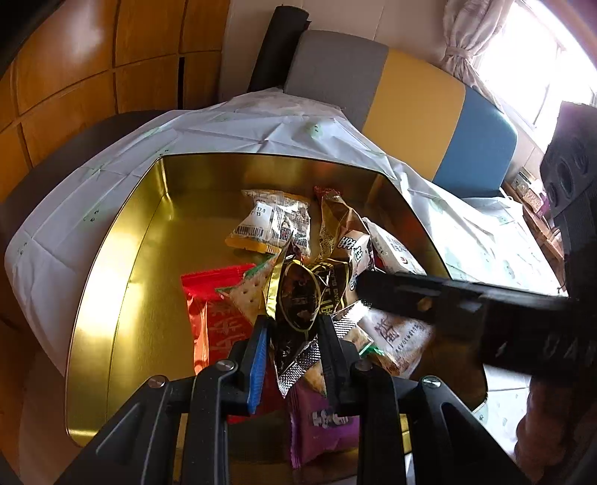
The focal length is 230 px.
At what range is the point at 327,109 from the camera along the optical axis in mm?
643

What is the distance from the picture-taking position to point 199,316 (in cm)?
15.4

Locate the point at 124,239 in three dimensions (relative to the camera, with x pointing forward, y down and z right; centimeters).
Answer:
(15.9, -1.9, -14.6)

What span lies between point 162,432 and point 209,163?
248mm

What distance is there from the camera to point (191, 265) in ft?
0.624

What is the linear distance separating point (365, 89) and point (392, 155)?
0.304 metres

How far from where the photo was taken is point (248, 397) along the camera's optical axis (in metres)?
0.065

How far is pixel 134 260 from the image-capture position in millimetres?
179

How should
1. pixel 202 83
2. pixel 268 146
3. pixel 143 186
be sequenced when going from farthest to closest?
pixel 202 83 → pixel 268 146 → pixel 143 186

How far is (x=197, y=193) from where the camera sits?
249mm

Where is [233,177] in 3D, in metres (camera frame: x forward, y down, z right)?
(0.246, -0.096, -0.070)

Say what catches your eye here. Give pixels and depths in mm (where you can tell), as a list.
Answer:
- gold tin box [123,283]: 158 mm
- curtained window [522,56]
- purple packet [321,418]: 108 mm
- red packet [213,298]: 160 mm

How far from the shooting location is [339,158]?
0.366 meters

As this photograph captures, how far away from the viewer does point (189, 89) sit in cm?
82.2

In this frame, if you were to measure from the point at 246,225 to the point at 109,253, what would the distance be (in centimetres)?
12.3

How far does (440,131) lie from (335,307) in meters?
1.014

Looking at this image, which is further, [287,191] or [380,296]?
[287,191]

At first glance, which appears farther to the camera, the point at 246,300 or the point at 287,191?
the point at 287,191
